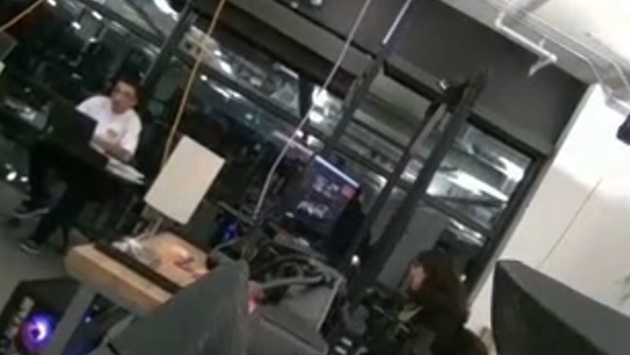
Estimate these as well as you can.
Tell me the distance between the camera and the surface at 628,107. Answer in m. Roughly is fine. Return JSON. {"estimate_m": 4.9}
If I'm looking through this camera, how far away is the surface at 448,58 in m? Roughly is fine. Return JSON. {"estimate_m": 5.2}
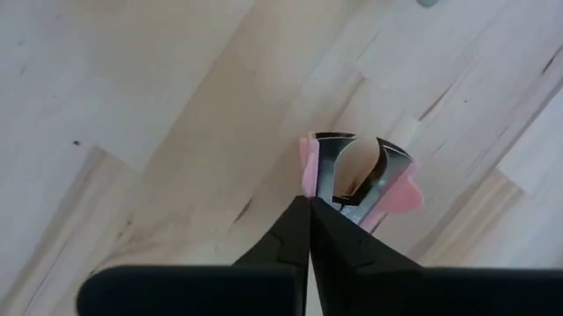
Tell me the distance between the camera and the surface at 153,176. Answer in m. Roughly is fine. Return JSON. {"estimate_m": 0.1}
